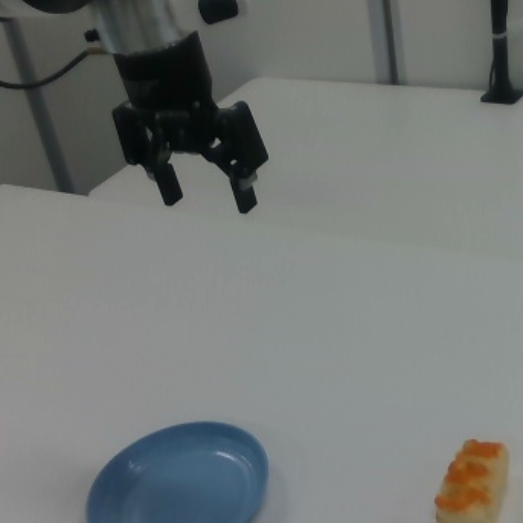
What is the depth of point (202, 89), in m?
0.81
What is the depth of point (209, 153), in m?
0.83
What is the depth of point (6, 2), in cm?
67.0
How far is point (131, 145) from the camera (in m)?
0.88
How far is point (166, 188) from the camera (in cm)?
89.8
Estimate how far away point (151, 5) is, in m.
0.75
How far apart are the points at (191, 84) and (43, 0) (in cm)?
15.8
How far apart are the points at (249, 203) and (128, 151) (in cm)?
13.3
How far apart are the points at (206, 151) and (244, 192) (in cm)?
5.2
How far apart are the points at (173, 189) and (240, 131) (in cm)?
13.3
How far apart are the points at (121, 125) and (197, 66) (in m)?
0.12
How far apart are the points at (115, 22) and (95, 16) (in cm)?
2.2
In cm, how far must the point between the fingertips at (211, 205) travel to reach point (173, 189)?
4.5
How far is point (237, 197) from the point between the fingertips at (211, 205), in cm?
5.0
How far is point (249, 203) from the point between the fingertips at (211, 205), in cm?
5.5
